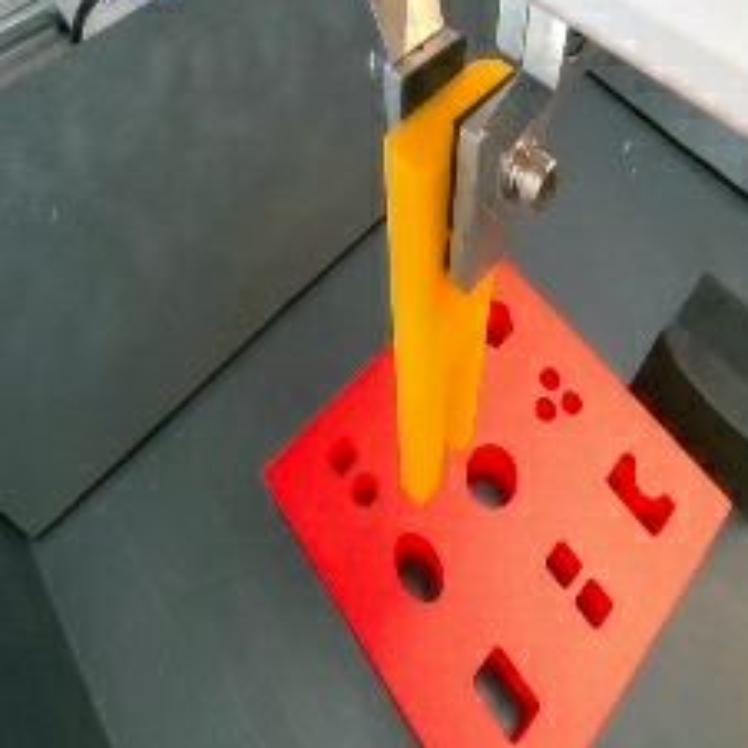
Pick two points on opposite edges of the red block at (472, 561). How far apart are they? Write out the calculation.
True span ≈ 22.7 cm
Edges: (370, 654), (640, 410)
Span in pixels = √((640 - 370)² + (654 - 410)²) = 364 px
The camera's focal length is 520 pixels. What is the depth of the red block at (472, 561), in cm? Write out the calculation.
Depth = focal length × true span / span in pixels = 520 × 22.7 / 364 = 32.4 cm
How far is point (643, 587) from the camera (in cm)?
32.8
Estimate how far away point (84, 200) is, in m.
0.374
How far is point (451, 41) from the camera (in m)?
0.139
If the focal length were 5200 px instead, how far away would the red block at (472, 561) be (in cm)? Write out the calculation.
Depth = focal length × true span / span in pixels = 5200 × 22.7 / 364 = 324.3 cm
